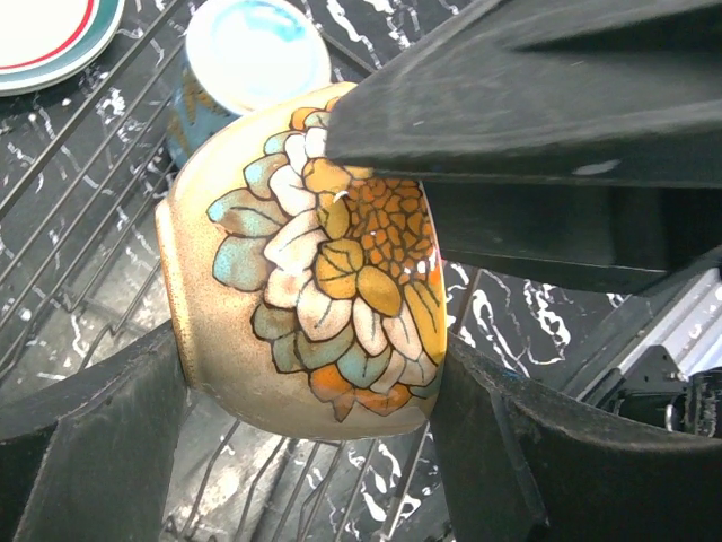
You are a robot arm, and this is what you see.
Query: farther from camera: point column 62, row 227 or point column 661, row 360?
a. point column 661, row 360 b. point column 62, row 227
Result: a
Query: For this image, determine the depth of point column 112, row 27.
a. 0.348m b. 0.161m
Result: a
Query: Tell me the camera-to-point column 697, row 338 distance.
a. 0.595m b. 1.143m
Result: a
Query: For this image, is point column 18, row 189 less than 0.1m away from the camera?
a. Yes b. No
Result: b
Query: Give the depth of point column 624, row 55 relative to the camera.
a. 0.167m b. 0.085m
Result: b
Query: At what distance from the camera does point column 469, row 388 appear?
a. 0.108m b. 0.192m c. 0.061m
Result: a
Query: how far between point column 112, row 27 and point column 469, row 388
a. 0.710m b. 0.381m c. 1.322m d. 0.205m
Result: b
